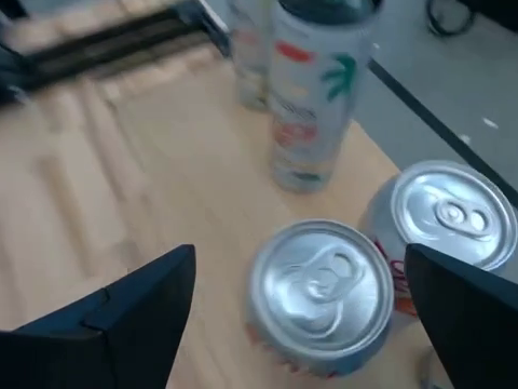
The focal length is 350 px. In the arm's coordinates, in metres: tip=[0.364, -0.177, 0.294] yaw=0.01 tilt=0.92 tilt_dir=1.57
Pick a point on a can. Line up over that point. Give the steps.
Can: at (321, 298)
Where the gripper would land: (297, 289)
Offset right in the picture ~ 0.009 m
Offset up in the picture ~ -0.004 m
Picture right, in the arm's axes = (cos(yaw), sin(yaw)) = (cos(0.01), sin(0.01)) = (1.000, 0.010)
Picture up, in the arm's axes = (-sin(yaw), cos(yaw)) = (-0.010, 1.000)
Move = offset right * picture right + offset up * picture up = 0.009 * (1.000, 0.010) + (-0.004) * (-0.010, 1.000) = (0.009, -0.004) m
New position = tip + move = (0.364, -0.177) + (0.009, -0.004) = (0.373, -0.181) m
Length of the move = sqrt(0.009**2 + (-0.004)**2) = 0.010 m
Lined up to begin with (within 0.02 m)? 0.010 < 0.02, so yes
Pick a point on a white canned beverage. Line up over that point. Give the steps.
White canned beverage: at (321, 38)
Where the gripper would land: (297, 289)
Offset right in the picture ~ 0.013 m
Offset up in the picture ~ 0.110 m
Picture right, in the arm's axes = (cos(yaw), sin(yaw)) = (cos(0.01), sin(0.01)) = (1.000, 0.010)
Picture up, in the arm's axes = (-sin(yaw), cos(yaw)) = (-0.010, 1.000)
Move = offset right * picture right + offset up * picture up = 0.013 * (1.000, 0.010) + 0.110 * (-0.010, 1.000) = (0.012, 0.110) m
New position = tip + move = (0.364, -0.177) + (0.012, 0.110) = (0.376, -0.067) m
Length of the move = sqrt(0.012**2 + 0.110**2) = 0.111 m
Lined up to begin with (within 0.02 m)? 0.111 >= 0.02, so no
